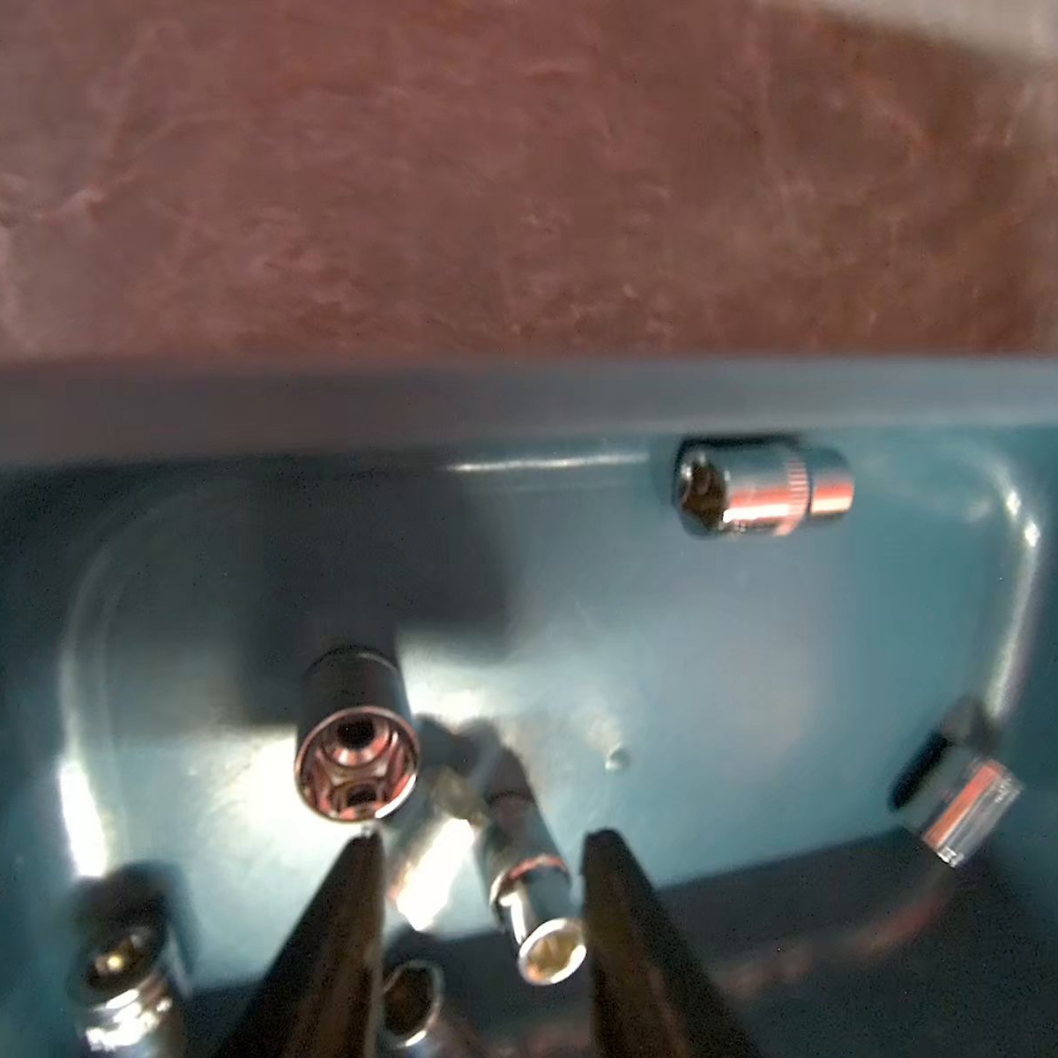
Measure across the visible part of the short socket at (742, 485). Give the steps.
Physical size ~ 3.4 cm
Edges: (673, 487), (853, 483)
Apparent size = sqrt((853 - 673)**2 + (487 - 483)**2) = 180 px
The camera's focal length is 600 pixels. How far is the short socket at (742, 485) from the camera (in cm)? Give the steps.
Distance = focal length * physical size / apparent size = 600 * 3.4 / 180 = 11.3 cm
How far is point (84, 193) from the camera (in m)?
0.086
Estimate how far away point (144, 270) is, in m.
0.090
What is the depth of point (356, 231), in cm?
9.6
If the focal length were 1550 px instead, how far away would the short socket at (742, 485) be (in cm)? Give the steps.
Distance = focal length * physical size / apparent size = 1550 * 3.4 / 180 = 29.3 cm
